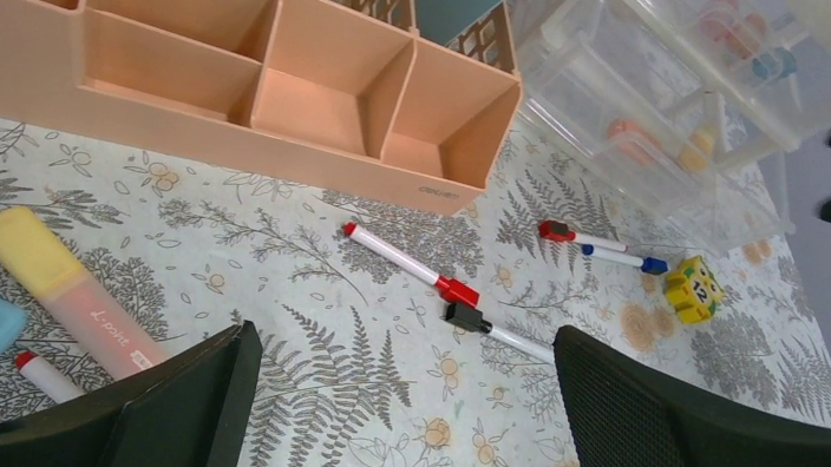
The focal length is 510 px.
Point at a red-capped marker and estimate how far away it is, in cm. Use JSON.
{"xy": [456, 291], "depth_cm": 34.9}
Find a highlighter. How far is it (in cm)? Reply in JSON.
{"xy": [21, 243], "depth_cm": 22.4}
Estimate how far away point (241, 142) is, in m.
0.284
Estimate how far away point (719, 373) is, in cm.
49.6
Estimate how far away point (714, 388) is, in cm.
48.4
